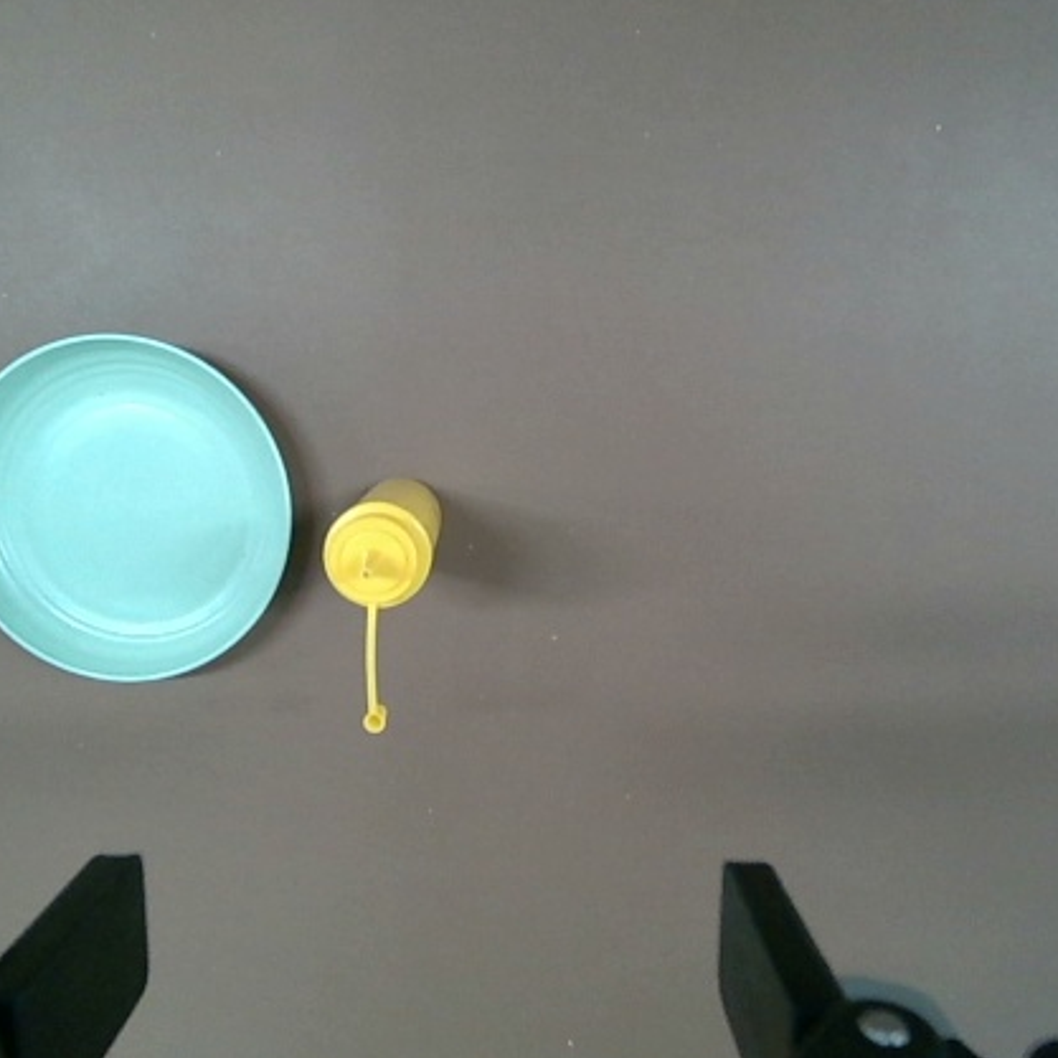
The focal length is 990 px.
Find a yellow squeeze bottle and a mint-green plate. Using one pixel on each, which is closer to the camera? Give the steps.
Yellow squeeze bottle: pixel (384, 539), depth ~ 42.3 cm
Mint-green plate: pixel (120, 493), depth ~ 57.1 cm
Comparison: 42.3 < 57.1
Closer: yellow squeeze bottle
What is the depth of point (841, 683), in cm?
58.3
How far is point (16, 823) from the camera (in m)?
0.614
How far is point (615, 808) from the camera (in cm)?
59.9
